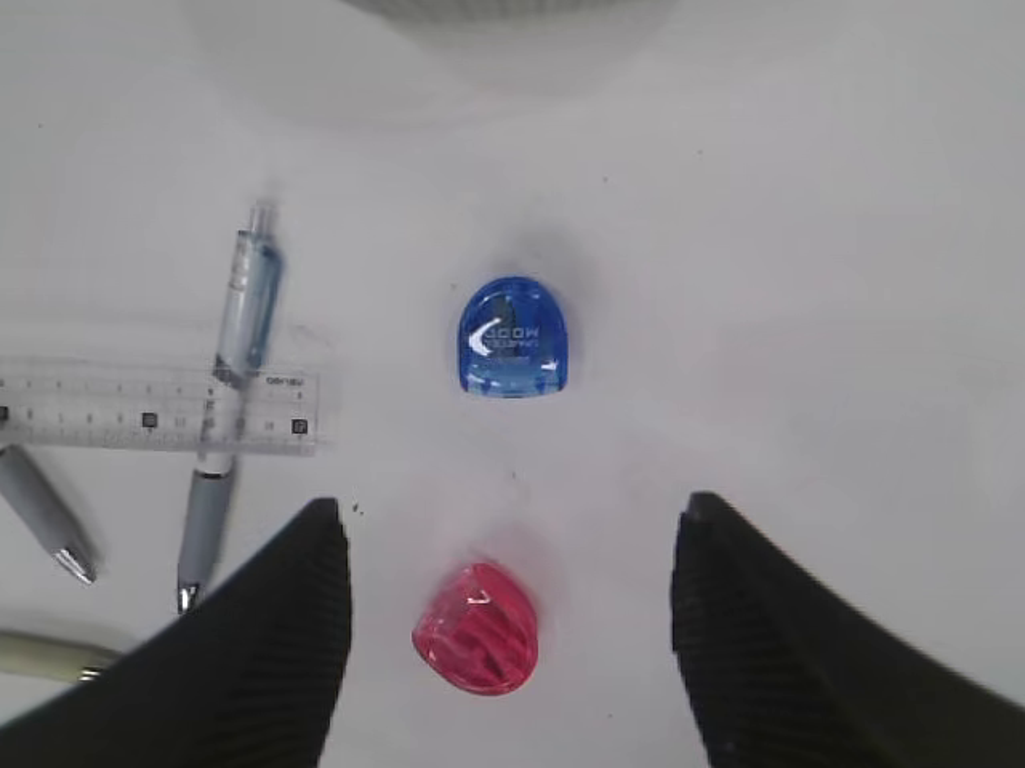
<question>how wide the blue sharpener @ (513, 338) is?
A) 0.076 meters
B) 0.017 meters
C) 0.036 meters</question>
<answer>C</answer>
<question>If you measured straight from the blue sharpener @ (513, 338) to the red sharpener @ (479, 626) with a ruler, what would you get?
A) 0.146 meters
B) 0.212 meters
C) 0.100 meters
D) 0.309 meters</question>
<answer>C</answer>
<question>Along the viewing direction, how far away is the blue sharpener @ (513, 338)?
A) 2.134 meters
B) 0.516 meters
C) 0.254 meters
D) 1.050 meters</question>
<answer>C</answer>
